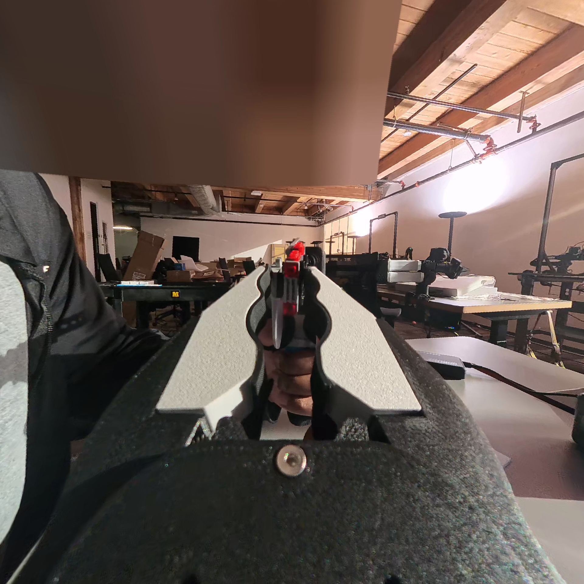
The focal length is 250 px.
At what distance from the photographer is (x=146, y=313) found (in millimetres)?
2116

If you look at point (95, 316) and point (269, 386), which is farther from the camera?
point (95, 316)

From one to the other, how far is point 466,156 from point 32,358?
5.64 meters

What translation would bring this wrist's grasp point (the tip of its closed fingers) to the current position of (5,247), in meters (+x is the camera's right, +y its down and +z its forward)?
(-0.243, -0.023, 0.056)

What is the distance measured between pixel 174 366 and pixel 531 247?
15.095 feet

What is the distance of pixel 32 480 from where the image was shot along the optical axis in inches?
8.65

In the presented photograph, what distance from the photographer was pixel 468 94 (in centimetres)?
350.3

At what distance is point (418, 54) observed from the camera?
2861mm

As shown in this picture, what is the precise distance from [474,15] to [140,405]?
12.387 ft

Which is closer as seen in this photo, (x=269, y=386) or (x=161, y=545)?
(x=161, y=545)

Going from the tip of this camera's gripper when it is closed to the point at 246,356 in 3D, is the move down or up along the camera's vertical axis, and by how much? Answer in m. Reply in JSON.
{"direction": "down", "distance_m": 0.035}

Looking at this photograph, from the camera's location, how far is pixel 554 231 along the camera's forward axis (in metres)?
2.98

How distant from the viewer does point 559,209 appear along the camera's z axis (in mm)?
2951

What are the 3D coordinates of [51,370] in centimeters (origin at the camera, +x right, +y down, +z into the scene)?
(-25.1, 8.2, 25.6)

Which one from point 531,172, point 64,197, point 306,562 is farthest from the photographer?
point 64,197

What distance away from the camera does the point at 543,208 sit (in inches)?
124.69

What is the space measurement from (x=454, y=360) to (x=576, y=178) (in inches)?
159.19

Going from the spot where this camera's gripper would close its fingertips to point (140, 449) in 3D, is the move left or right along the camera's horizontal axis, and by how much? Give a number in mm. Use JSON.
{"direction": "left", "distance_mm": 33}

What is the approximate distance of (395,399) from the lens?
0.221 feet

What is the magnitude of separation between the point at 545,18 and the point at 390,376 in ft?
14.32

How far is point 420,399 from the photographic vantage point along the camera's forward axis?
0.07 m

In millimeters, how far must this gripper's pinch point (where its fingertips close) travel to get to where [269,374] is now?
140

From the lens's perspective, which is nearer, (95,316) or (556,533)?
(556,533)

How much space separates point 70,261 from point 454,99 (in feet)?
16.72

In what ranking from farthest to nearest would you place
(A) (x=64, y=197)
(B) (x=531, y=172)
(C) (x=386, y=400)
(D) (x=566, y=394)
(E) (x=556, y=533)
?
(A) (x=64, y=197) > (B) (x=531, y=172) > (D) (x=566, y=394) > (E) (x=556, y=533) > (C) (x=386, y=400)

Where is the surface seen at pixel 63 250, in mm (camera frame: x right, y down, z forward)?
(-264, -48, 283)

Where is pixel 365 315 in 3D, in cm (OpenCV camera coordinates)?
(2.9, 0.9, 9.7)
